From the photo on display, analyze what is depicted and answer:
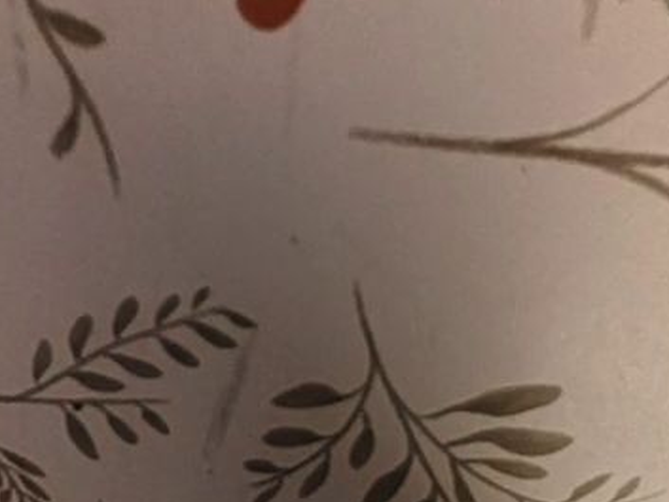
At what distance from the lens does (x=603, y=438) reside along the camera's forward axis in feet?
0.24

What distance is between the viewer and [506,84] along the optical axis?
0.188 ft

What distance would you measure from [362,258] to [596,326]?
0.03m

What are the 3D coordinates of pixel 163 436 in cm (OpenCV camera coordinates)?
(-2.0, 2.2, 7.2)

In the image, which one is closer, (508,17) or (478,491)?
(508,17)

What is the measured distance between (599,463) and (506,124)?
1.77 inches

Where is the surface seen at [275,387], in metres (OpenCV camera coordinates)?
(-0.006, 0.015, 0.070)

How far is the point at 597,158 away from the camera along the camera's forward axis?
0.195 ft

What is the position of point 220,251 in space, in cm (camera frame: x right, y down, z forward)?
(-1.1, 0.0, 6.4)

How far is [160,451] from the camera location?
0.07m

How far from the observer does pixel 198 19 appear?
55 mm

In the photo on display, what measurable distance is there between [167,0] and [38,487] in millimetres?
63

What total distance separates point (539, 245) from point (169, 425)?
46mm

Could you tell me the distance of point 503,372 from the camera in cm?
6.9

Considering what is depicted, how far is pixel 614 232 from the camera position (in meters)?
0.06

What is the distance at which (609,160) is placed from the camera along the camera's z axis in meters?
0.06

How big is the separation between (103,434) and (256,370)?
0.072 feet

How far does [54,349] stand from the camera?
0.07m
